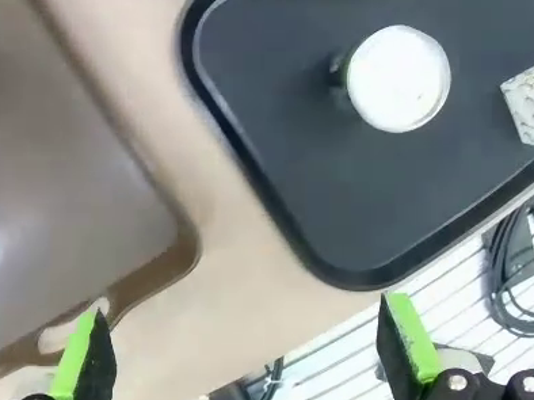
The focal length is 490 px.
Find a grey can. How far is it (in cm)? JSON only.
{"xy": [399, 79], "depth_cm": 23.2}
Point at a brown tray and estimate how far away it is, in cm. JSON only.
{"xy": [18, 214], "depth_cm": 38.2}
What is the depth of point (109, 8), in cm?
35.0
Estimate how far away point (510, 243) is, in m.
0.492
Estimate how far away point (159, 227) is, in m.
0.373
